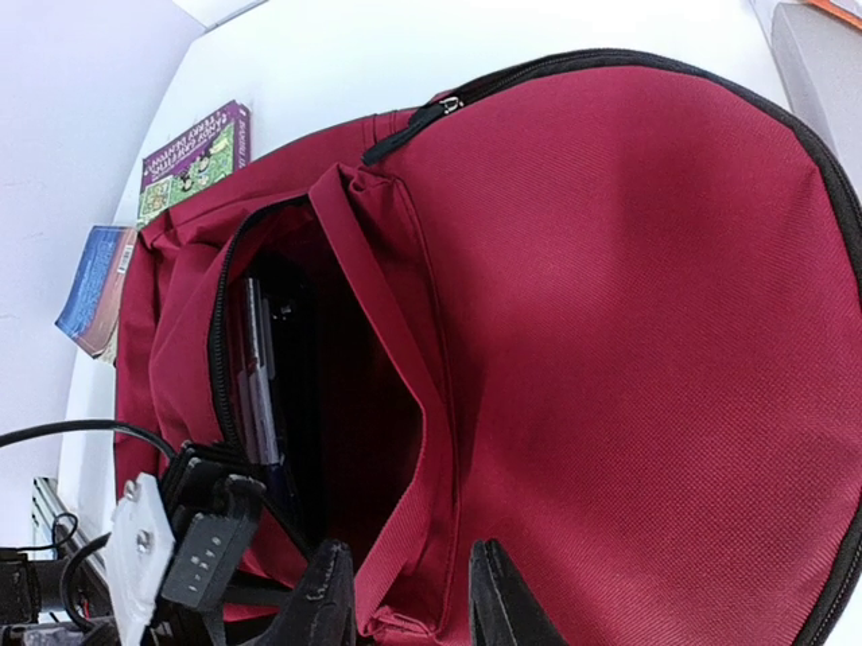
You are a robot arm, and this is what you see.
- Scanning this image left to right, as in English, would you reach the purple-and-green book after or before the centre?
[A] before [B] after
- A
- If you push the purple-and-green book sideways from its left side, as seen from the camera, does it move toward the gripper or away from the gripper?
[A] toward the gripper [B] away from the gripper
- A
